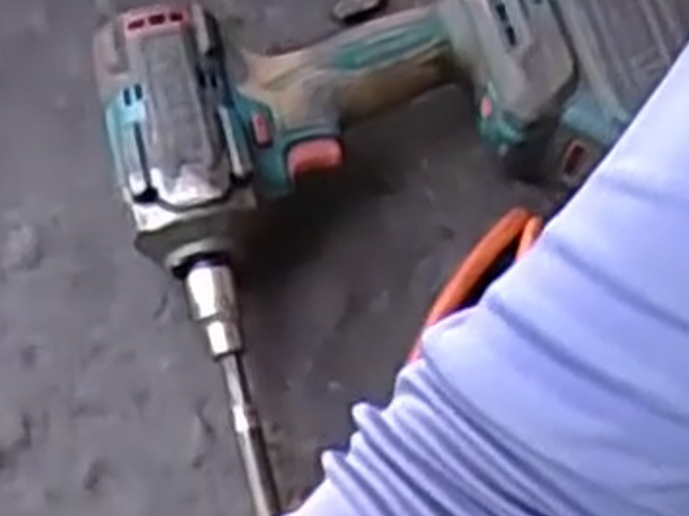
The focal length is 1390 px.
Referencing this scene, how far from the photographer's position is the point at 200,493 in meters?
0.596

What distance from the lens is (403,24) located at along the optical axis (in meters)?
0.642

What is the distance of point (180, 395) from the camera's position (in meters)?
0.612

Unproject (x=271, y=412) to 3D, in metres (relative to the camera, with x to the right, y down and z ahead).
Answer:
(-0.032, 0.068, 0.608)

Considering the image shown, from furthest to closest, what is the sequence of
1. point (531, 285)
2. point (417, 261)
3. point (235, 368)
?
point (417, 261), point (235, 368), point (531, 285)

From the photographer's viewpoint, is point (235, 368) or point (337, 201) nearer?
point (235, 368)

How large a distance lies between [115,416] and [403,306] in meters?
0.140

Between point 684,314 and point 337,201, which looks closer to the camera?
point 684,314

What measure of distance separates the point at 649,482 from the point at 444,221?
0.394 meters

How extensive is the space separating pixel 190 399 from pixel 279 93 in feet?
0.464

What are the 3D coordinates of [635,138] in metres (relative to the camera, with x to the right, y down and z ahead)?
(0.063, -0.026, 0.305)

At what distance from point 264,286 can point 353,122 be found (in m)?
0.086

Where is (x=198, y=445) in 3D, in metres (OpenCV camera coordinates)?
(-0.063, 0.082, 0.601)

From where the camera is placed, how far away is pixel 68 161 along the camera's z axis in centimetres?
65.3

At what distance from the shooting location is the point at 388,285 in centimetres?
64.6

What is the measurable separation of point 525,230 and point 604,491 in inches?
14.97

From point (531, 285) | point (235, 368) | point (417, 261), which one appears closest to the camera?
point (531, 285)

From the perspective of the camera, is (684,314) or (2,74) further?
(2,74)

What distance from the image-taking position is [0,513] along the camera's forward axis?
0.587 m

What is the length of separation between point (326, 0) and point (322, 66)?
0.092m

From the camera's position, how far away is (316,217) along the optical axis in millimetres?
655

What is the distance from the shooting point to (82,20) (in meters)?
0.686

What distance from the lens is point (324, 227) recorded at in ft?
2.162
